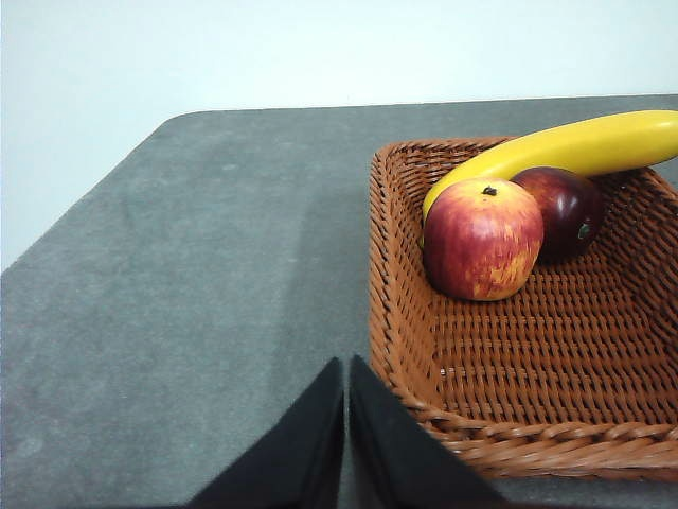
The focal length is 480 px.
<question>Set the gripper width for the red-and-yellow apple seen at 483,228: how wide is it? Round it.</question>
<answer>7 centimeters</answer>
<question>Please report the distance between the lens and the red-and-yellow apple seen at 483,228. Round it.</question>
<answer>27 centimeters</answer>
<question>How far do you reckon the brown woven wicker basket seen at 549,381 is from the red-and-yellow apple seen at 483,228? Round it.</question>
<answer>9 centimeters</answer>
